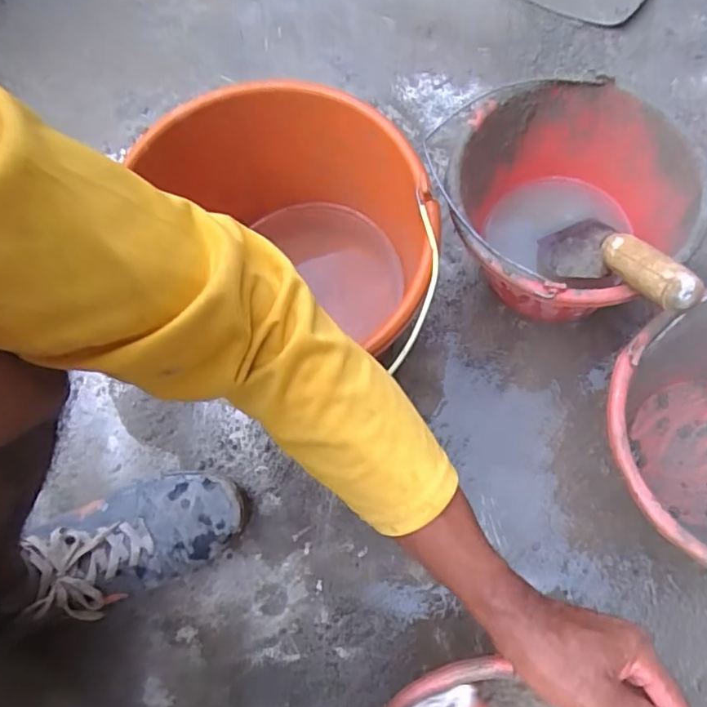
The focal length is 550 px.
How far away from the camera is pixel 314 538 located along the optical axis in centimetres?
58.3

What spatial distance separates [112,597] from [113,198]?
42.8 centimetres

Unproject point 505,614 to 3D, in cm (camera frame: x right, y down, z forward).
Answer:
(10.0, 16.9, 33.8)

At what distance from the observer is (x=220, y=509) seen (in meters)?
0.569

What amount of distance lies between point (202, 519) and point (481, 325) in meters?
0.363

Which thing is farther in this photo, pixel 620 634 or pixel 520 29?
pixel 520 29

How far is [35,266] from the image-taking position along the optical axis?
0.711 ft

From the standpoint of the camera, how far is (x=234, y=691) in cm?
55.6

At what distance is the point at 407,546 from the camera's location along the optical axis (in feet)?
1.147

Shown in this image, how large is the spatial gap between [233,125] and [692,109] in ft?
1.920

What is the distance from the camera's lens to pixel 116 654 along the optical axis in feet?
1.919

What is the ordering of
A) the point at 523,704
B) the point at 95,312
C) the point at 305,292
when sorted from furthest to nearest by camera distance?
the point at 523,704, the point at 305,292, the point at 95,312

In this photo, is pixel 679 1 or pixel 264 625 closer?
pixel 264 625

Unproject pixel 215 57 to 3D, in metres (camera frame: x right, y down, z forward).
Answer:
(-0.202, -0.456, 0.921)

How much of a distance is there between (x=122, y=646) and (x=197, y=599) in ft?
0.283

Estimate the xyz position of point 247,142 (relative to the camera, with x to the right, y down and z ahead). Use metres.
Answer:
(-0.120, -0.254, 0.710)

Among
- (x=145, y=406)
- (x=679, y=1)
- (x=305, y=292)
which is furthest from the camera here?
(x=679, y=1)

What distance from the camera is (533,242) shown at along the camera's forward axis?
2.010ft

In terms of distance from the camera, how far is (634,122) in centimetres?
54.7

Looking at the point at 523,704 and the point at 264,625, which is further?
the point at 264,625

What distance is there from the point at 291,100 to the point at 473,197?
0.210 metres

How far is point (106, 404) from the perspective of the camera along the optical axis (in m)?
0.680

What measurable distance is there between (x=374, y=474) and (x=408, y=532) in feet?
0.156
